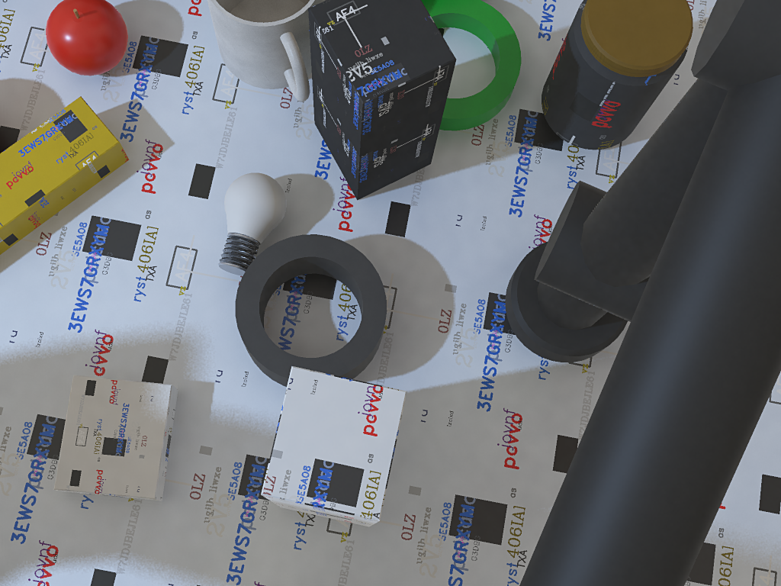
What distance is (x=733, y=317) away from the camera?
335mm

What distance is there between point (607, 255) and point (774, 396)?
285 mm

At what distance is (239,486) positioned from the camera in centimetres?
75.2

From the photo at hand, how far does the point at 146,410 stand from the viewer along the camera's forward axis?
734 millimetres

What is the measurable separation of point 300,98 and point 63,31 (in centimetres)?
18.8

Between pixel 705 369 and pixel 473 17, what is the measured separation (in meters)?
0.553

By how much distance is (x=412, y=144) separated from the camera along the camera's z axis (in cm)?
75.3

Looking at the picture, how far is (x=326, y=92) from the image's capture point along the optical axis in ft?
2.367

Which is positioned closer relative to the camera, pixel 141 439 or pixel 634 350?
pixel 634 350

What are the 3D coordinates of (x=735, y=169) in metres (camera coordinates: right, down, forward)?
(0.115, -0.041, 0.336)

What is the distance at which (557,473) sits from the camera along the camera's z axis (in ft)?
2.514

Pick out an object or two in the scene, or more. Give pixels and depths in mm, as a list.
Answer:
- bulb (250, 218): 760 mm

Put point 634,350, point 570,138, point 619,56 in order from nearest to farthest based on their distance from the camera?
1. point 634,350
2. point 619,56
3. point 570,138

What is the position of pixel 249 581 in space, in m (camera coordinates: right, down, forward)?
(-0.103, 0.210, 0.736)

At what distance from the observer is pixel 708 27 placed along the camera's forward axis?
1.216 ft

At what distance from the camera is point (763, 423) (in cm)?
78.4

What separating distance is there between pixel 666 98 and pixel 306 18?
1.022 ft

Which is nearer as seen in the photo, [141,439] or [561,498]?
[561,498]
